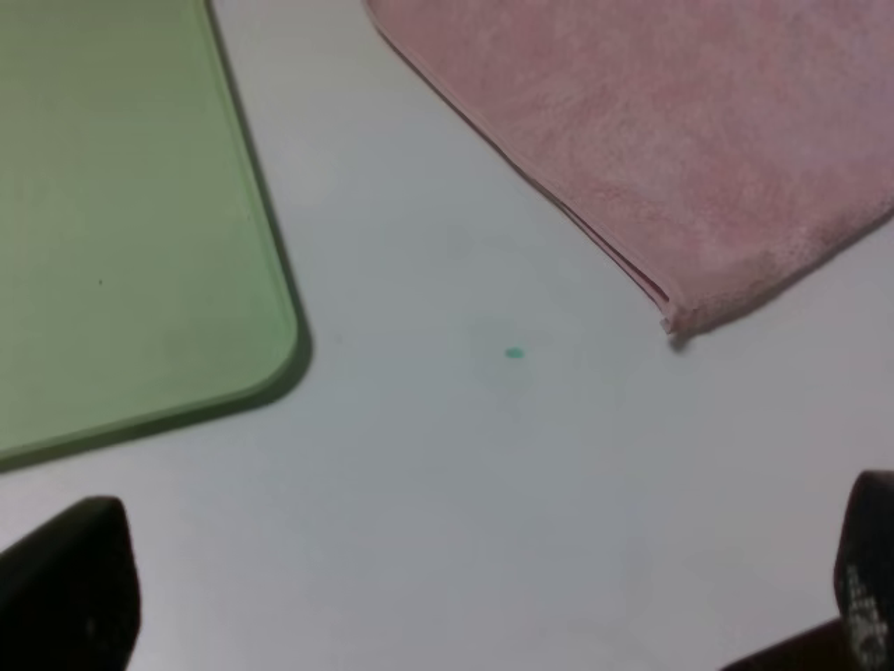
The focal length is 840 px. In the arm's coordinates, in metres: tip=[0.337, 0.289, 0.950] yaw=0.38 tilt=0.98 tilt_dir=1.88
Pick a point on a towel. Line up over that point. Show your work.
Towel: at (671, 126)
Where the gripper would land: below the image
Offset right in the image ≈ 0.149 m
Offset up in the image ≈ 0.329 m
Image right, in the arm's axes = (cos(yaw), sin(yaw)) = (cos(0.38), sin(0.38)) = (0.929, 0.371)
Image up, in the arm's axes = (-sin(yaw), cos(yaw)) = (-0.371, 0.929)
Move = offset right × image right + offset up × image up = 0.149 × (0.929, 0.371) + 0.329 × (-0.371, 0.929) = (0.016, 0.361) m
Goal = tip + move = (0.337, 0.289) + (0.016, 0.361) = (0.353, 0.650) m
Length of the move = √(0.016² + 0.361²) = 0.361 m
Lined up already (within 0.02 m)? 0.361 ≥ 0.02, so no
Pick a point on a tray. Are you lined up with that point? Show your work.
Tray: at (127, 210)
Where the gripper would land: below the image
Offset right in the image ≈ -0.147 m
Offset up in the image ≈ 0.258 m
Image right, in the arm's axes = (cos(yaw), sin(yaw)) = (cos(0.38), sin(0.38)) = (0.929, 0.371)
Image up, in the arm's axes = (-sin(yaw), cos(yaw)) = (-0.371, 0.929)
Move = offset right × image right + offset up × image up = -0.147 × (0.929, 0.371) + 0.258 × (-0.371, 0.929) = (-0.232, 0.185) m
Goal = tip + move = (0.337, 0.289) + (-0.232, 0.185) = (0.105, 0.474) m
Length of the move = √((-0.232)² + 0.185²) = 0.297 m
Lined up (within 0.02 m)? 0.297 ≥ 0.02, so no
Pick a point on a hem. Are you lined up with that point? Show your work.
Hem: at (559, 203)
Where the gripper would land: below the image
Offset right in the image ≈ 0.082 m
Offset up in the image ≈ 0.274 m
Image right, in the arm's axes = (cos(yaw), sin(yaw)) = (cos(0.38), sin(0.38)) = (0.929, 0.371)
Image up, in the arm's axes = (-sin(yaw), cos(yaw)) = (-0.371, 0.929)
Move = offset right × image right + offset up × image up = 0.082 × (0.929, 0.371) + 0.274 × (-0.371, 0.929) = (-0.025, 0.285) m
Goal = tip + move = (0.337, 0.289) + (-0.025, 0.285) = (0.312, 0.574) m
Length of the move = √((-0.025)² + 0.285²) = 0.286 m
Lined up (within 0.02 m)? 0.286 ≥ 0.02, so no
